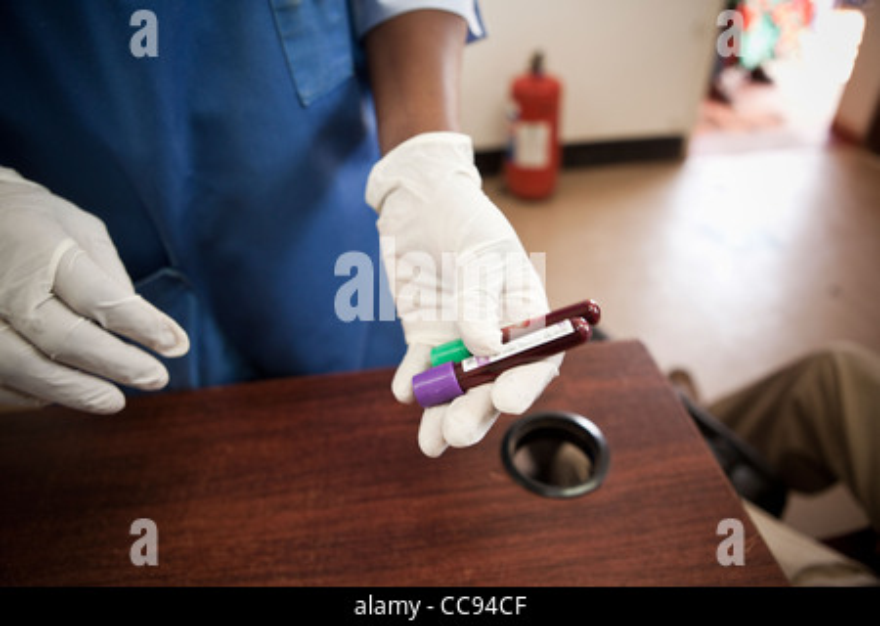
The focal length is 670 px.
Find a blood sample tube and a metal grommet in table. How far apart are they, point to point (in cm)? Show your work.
Blood sample tube: at (499, 362), depth ≈ 34.7 cm
Metal grommet in table: at (556, 454), depth ≈ 46.5 cm
Offset across the image ≈ 8.8 cm
Depth offset = 46.5 - 34.7 = 11.8 cm
Distance = sqrt(offset across the image^2 + depth offset^2) = sqrt(8.8^2 + 11.8^2) = 14.7 cm
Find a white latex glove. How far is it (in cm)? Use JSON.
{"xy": [448, 282], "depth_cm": 42.0}
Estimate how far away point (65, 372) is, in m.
0.388
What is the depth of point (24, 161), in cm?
43.7
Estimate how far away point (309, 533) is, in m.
0.395
